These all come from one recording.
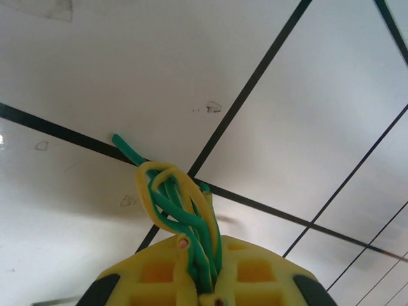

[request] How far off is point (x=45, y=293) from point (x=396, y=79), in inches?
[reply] 7.4 in
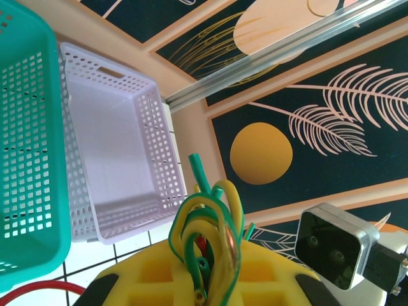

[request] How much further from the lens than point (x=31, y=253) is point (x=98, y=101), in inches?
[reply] 10.3 in
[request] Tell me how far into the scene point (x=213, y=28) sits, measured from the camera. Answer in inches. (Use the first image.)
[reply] 3.1 in
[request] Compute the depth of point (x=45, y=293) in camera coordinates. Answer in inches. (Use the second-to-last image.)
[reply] 4.0 in
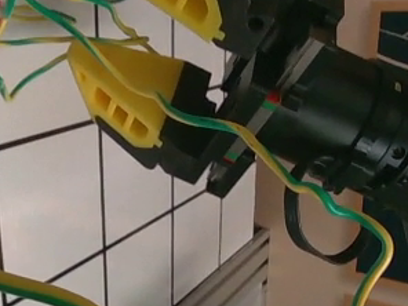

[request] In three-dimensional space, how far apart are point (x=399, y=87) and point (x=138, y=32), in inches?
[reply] 8.7 in
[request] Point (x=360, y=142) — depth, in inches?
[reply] 9.4 in
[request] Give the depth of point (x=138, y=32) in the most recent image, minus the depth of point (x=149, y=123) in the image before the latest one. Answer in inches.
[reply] -8.7 in
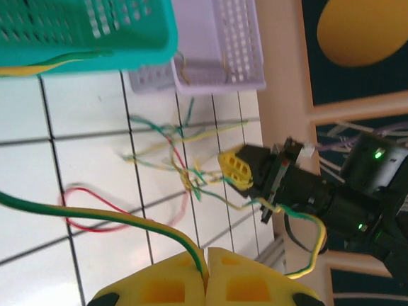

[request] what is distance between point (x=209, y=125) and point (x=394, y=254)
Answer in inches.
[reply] 12.7 in
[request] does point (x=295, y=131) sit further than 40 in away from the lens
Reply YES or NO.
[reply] NO
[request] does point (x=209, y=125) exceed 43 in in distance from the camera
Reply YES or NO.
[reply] NO
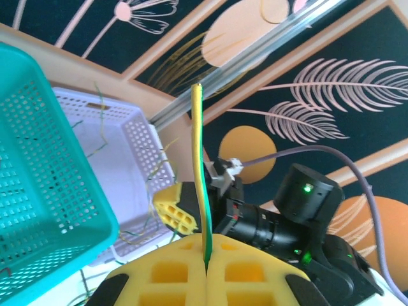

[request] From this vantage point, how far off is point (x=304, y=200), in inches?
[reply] 11.6 in
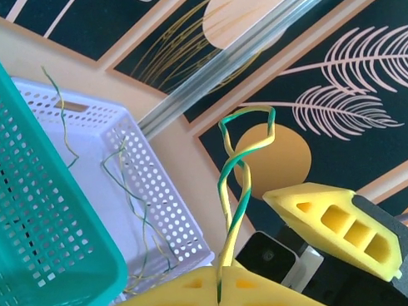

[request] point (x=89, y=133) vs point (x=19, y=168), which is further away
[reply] Point (x=89, y=133)
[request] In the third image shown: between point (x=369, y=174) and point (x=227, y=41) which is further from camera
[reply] Point (x=369, y=174)
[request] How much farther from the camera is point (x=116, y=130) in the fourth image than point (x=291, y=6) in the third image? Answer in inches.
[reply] 4.6 in
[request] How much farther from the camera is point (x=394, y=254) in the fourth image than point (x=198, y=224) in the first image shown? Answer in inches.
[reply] 8.3 in
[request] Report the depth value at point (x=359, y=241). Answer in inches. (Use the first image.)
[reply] 8.0 in
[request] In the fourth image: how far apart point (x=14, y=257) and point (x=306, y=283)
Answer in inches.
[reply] 27.1 in
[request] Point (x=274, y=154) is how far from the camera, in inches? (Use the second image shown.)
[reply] 27.5 in
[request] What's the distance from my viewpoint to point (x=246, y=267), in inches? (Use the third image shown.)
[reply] 26.5 in
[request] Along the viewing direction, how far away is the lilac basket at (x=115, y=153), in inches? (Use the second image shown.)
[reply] 21.5 in
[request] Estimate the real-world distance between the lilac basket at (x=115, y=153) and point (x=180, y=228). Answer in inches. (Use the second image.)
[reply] 20.0 in
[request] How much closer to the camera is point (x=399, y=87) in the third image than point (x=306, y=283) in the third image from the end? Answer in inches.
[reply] 18.5 in
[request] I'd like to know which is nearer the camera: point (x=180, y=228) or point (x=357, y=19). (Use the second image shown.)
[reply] Point (x=180, y=228)
